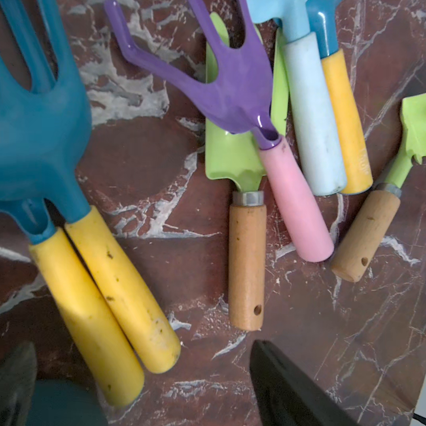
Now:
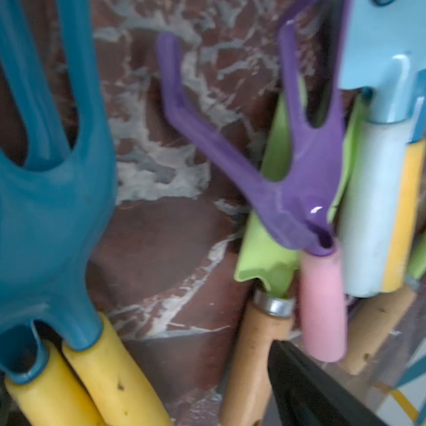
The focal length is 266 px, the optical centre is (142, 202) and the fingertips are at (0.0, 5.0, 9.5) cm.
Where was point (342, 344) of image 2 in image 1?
[326, 238]
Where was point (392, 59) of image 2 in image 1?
out of view
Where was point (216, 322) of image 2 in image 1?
[207, 228]
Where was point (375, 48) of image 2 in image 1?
out of view
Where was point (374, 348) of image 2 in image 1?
[371, 253]
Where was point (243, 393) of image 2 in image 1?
[240, 281]
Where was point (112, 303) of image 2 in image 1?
[115, 202]
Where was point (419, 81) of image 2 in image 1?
[310, 4]
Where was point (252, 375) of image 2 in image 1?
[243, 262]
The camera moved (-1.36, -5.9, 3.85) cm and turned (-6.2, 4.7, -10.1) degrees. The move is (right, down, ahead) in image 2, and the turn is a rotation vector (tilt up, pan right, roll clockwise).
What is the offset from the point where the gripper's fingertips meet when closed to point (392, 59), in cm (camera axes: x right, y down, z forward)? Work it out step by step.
Match in image 1: out of view, so can't triangulate
Depth ≈ 10.9 cm
Right of the camera ≈ 10.3 cm
Down from the camera ≈ -5.5 cm
Offset = (right, down, depth) − fingertips = (10.3, -5.5, 10.9) − (0.0, 5.0, 9.5) = (10.3, -10.5, 1.4) cm
Between the fingers? no
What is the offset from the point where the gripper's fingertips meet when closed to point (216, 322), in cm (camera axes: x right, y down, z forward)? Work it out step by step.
Match in image 1: (207, 228)
Lens distortion: small
With the camera's turn undone = (207, 228) rotated by (6.2, -4.7, 10.1) degrees = (181, 208)
Parallax in y = 208 − 322 = -114 px
Pixels from centre = 208 − 202 = 6 px
Depth = (focal length × move down − pixels from centre × move ahead) ÷ parallax = (266 × (-5.9) − 6 × 3.85) ÷ (-114) = (-1569.4 − 23.1) ÷ (-114) = -1592.5 ÷ (-114) = 14.0 cm
Right of the camera ≈ 3.9 cm
Down from the camera ≈ 5.9 cm
Offset = (right, down, depth) − fingertips = (3.9, 5.9, 14.0) − (0.0, 5.0, 9.5) = (3.9, 0.9, 4.5) cm
Between the fingers? no
